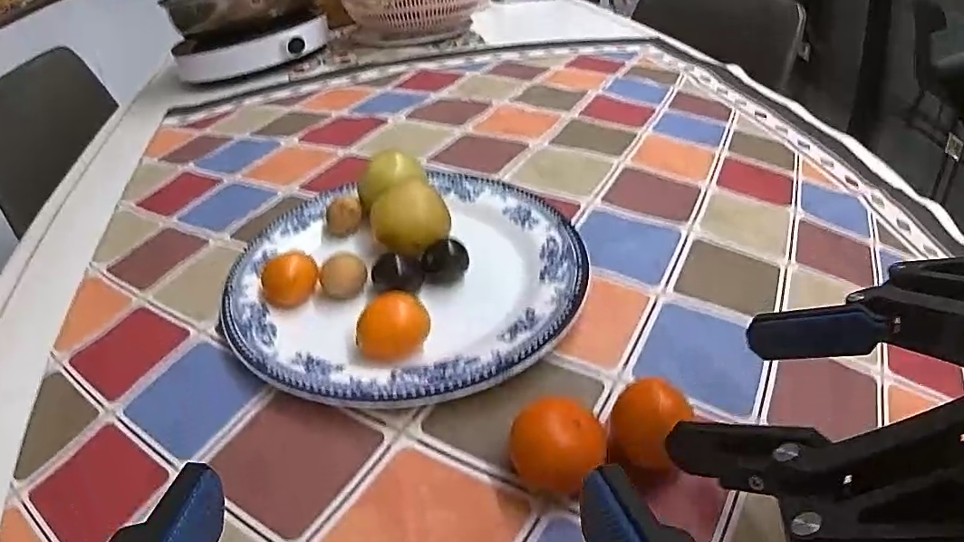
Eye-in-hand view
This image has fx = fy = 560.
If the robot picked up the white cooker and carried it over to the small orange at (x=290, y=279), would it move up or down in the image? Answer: down
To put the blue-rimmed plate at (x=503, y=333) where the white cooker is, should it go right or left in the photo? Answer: left
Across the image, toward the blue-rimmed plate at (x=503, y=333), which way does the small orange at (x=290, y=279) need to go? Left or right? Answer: right
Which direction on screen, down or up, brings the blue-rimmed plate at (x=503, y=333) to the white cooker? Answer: up
